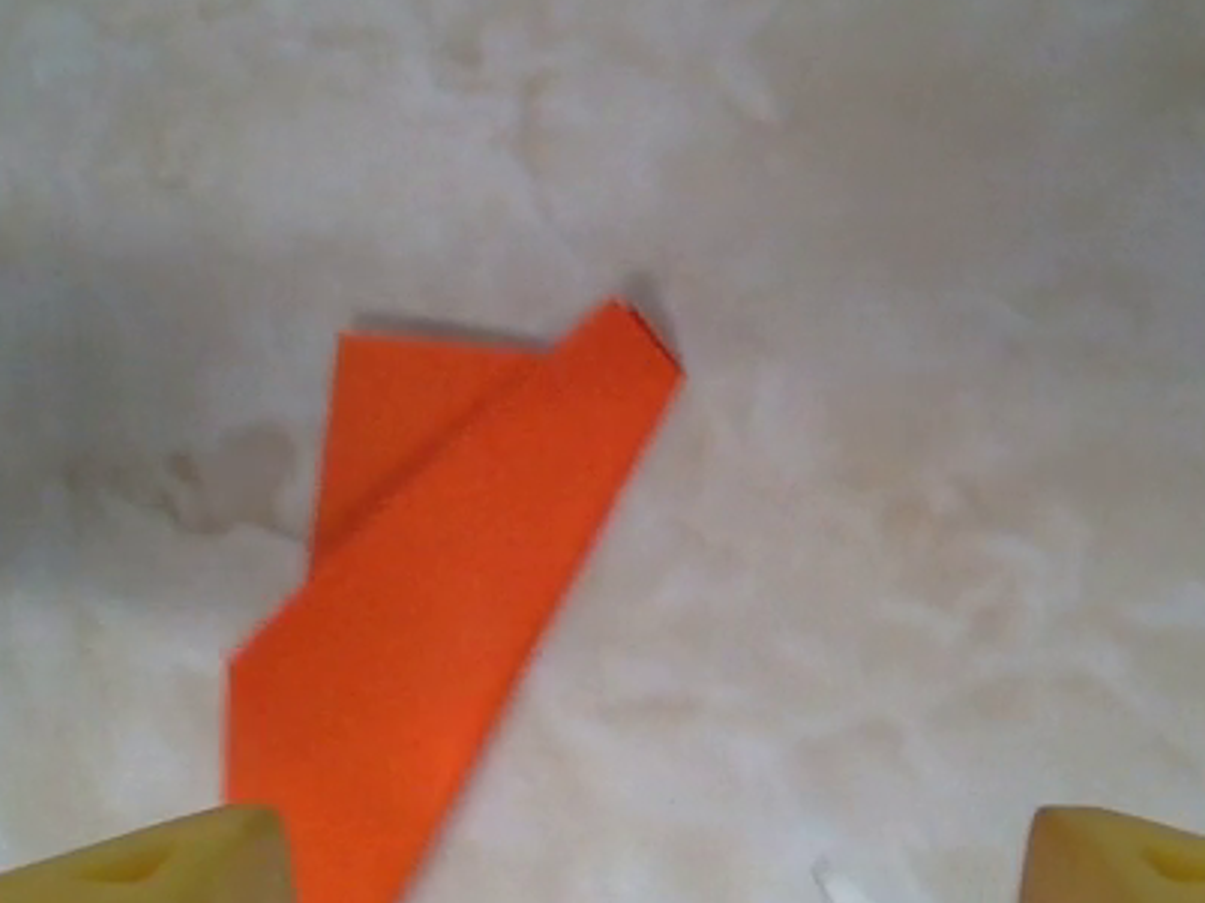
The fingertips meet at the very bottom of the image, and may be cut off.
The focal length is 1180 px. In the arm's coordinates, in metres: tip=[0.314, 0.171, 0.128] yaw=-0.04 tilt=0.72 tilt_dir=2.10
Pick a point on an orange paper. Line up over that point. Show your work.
Orange paper: at (475, 460)
Spot straight below the gripper: (950, 716)
Gap right in the image ≈ -0.088 m
Gap up in the image ≈ 0.047 m
Image right, in the arm's axes = (cos(yaw), sin(yaw)) = (cos(-0.04), sin(-0.04)) = (0.999, -0.040)
Image up, in the arm's axes = (-sin(yaw), cos(yaw)) = (0.040, 0.999)
Move = gap right · image right + gap up · image up = -0.088 · (0.999, -0.040) + 0.047 · (0.040, 0.999) = (-0.086, 0.050) m
New position = tip + move = (0.314, 0.171) + (-0.086, 0.050) = (0.228, 0.221) m
Distance to move = √((-0.086)² + 0.050²) = 0.099 m
Lined up before the move (within 0.02 m)? 0.099 ≥ 0.02, so no
